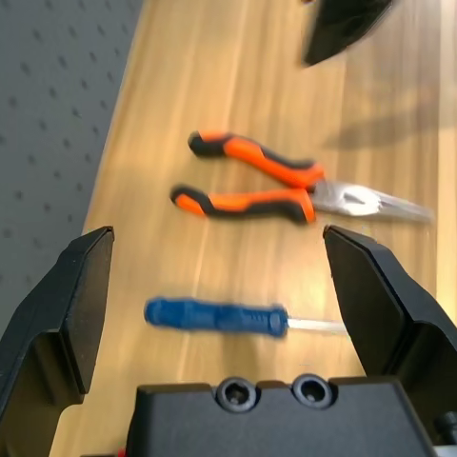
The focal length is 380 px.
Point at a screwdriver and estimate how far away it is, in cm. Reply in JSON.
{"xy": [212, 319], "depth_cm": 22.3}
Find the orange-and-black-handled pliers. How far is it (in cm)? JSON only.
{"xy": [309, 192], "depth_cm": 23.1}
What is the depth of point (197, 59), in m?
0.291
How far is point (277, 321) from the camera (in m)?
0.213
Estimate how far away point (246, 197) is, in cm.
23.4
